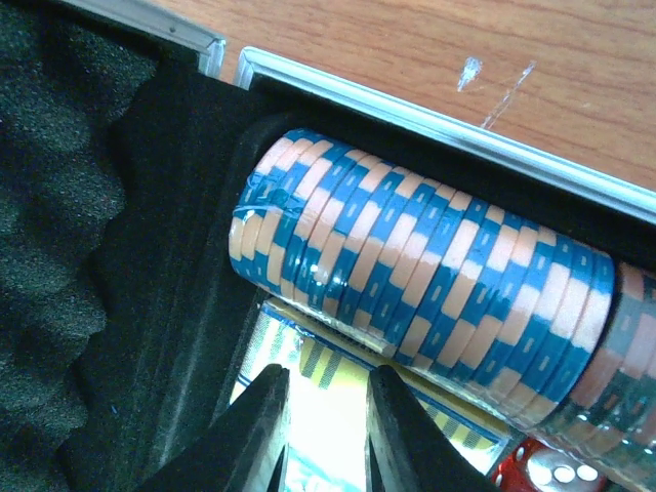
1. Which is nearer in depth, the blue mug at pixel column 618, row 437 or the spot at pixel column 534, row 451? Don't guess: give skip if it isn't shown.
skip
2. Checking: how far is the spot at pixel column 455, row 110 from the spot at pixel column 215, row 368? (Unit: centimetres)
9.4
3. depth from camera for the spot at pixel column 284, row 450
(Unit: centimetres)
9.5
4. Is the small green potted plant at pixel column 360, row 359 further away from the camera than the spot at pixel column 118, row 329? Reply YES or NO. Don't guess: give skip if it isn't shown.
skip
